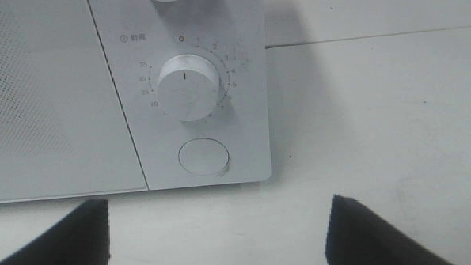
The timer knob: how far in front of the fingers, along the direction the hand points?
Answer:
115 millimeters
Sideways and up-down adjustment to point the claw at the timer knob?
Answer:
14 millimeters to the left, 11 millimeters up
